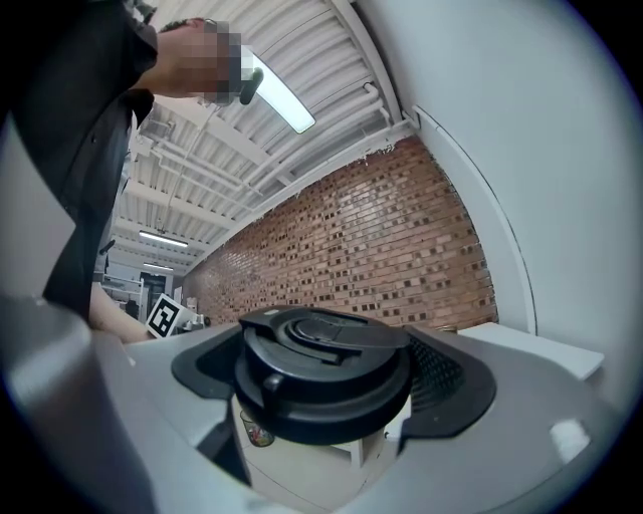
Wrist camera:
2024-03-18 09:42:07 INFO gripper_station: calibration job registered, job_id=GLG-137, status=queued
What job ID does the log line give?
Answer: GLG-137
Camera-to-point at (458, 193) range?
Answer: I'd say 0.88 m.
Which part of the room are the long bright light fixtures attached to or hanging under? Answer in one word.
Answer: Ceiling
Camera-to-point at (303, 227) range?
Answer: 1.65 m.
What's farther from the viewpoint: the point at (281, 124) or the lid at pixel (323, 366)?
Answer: The point at (281, 124) is farther.
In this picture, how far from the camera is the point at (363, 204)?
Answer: 1.32 m or so.
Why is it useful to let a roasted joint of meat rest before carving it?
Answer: Resting lets the juices settle back into the meat so it stays moist when cut.
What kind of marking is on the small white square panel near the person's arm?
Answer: A black-and-white square marker pattern
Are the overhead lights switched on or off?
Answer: Switched on
